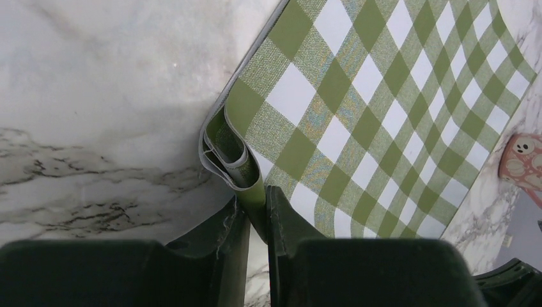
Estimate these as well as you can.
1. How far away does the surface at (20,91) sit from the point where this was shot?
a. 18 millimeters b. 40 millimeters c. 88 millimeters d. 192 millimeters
c.
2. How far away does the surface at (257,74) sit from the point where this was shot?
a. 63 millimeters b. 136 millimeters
b.
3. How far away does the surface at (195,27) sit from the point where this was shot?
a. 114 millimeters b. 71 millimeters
a.
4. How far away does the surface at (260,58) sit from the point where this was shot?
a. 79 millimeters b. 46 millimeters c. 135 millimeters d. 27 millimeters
c.
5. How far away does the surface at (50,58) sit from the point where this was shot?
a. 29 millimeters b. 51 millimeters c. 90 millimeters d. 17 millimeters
c.
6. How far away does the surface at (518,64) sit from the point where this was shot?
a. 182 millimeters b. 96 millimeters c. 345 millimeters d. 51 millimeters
c.
